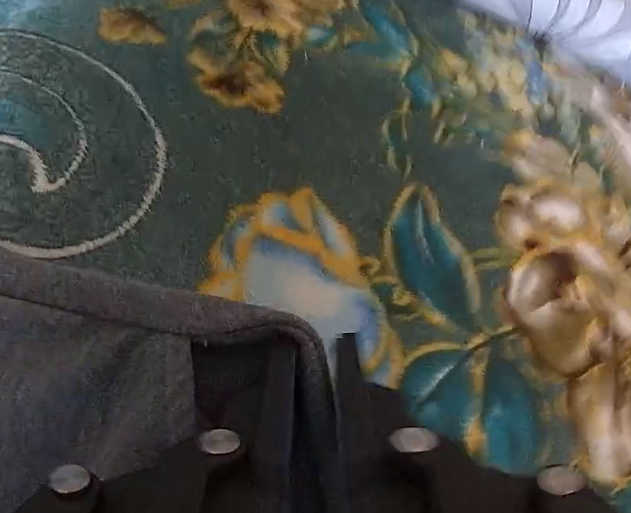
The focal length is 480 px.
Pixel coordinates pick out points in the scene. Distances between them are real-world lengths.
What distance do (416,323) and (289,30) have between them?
149 mm

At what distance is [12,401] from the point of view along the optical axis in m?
0.112

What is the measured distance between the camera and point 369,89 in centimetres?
21.8

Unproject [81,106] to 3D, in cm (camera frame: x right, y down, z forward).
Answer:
(-8.9, -5.6, 16.0)

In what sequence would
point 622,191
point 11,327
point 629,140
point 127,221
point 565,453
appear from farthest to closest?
point 629,140
point 622,191
point 565,453
point 127,221
point 11,327

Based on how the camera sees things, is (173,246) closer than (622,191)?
Yes

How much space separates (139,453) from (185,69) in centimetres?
14.8

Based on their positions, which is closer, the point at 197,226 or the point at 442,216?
the point at 197,226

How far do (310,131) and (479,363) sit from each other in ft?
0.382

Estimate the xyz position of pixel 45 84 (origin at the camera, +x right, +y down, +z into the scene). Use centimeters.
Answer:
(-10.6, -6.6, 15.8)

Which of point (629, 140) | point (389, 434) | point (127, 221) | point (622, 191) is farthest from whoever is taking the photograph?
point (629, 140)

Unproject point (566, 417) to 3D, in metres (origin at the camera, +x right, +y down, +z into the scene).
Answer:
(0.110, 0.073, 0.183)

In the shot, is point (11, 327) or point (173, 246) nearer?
point (11, 327)

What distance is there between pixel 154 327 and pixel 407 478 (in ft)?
0.279

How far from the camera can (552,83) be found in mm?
295

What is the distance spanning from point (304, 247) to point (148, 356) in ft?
0.224

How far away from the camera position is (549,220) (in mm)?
229

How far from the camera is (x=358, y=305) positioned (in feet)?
0.557

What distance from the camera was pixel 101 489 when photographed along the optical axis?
0.073 metres

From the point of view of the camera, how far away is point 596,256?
234 mm

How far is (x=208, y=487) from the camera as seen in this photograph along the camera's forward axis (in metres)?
0.073

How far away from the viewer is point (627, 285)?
23.7 cm
